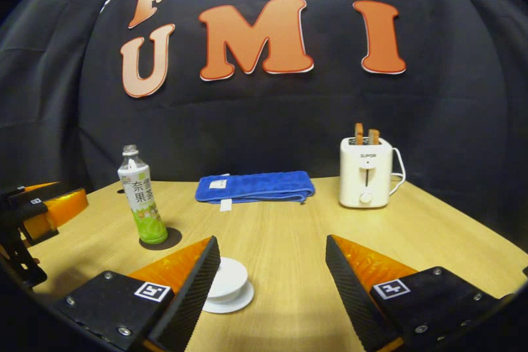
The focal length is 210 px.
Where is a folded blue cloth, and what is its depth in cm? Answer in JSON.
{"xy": [254, 187], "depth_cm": 61.2}
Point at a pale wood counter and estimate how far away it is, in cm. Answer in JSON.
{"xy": [294, 247], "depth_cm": 31.7}
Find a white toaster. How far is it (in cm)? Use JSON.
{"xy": [367, 172], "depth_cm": 41.5}
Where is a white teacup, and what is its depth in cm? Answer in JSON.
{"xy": [228, 285], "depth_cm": 16.5}
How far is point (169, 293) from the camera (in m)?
0.062
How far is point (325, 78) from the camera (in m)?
0.603
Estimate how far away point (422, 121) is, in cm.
57.9
